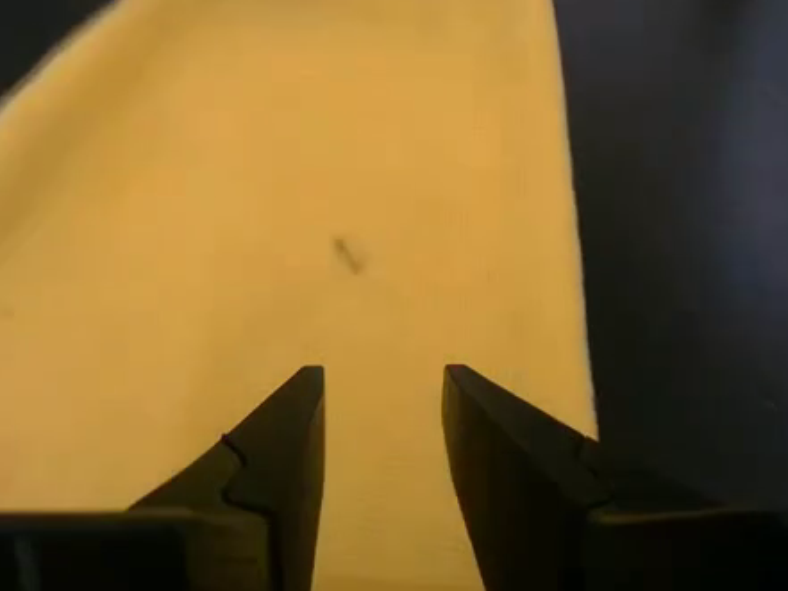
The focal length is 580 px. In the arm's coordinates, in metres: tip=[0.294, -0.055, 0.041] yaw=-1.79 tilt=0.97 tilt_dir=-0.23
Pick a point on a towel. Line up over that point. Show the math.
Towel: at (276, 218)
Where the gripper would land: (370, 470)
Error right in the image ≈ -0.028 m
Error up in the image ≈ 0.080 m
Image right, in the arm's axes = (cos(yaw), sin(yaw)) = (cos(-1.79), sin(-1.79)) = (-0.217, -0.976)
Image up, in the arm's axes = (-sin(yaw), cos(yaw)) = (0.976, -0.217)
Move = error right · image right + error up · image up = -0.028 · (-0.217, -0.976) + 0.080 · (0.976, -0.217) = (0.084, 0.010) m
Target = tip + move = (0.294, -0.055) + (0.084, 0.010) = (0.378, -0.045) m
Distance to move = √(0.084² + 0.010²) = 0.085 m
Lined up before moving (within 0.02 m)? 0.085 ≥ 0.02, so no
